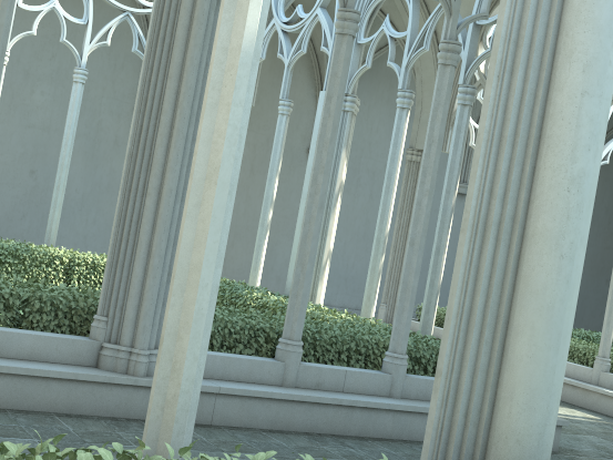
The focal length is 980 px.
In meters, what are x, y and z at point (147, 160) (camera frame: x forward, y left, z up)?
(8.57, 1.40, 0.62)

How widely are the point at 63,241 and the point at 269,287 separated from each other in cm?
534

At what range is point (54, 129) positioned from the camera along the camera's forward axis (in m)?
20.9

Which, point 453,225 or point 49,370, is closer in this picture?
point 49,370

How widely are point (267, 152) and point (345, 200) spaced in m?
2.53

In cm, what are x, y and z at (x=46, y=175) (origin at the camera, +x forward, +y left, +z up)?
(2088, 563, 117)

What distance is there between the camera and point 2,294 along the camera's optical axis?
847cm

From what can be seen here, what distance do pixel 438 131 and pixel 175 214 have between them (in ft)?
10.2

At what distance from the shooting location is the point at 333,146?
31.5ft

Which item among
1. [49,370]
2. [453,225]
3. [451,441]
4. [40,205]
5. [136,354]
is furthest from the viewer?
[453,225]

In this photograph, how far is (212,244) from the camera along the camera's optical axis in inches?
153

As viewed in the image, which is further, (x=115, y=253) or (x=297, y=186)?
(x=297, y=186)

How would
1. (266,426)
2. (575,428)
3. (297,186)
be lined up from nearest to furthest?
(266,426), (575,428), (297,186)

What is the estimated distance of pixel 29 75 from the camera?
20.5 metres

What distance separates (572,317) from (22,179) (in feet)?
58.0

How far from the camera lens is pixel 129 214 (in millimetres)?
8553

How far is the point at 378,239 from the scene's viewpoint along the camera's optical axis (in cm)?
1362

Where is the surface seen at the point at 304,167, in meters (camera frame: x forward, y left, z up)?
(24.20, 0.06, 1.53)

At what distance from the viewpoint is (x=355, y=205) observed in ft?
82.2

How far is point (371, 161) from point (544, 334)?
20.8 meters

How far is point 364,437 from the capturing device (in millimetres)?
9654

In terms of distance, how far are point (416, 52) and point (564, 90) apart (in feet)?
29.9
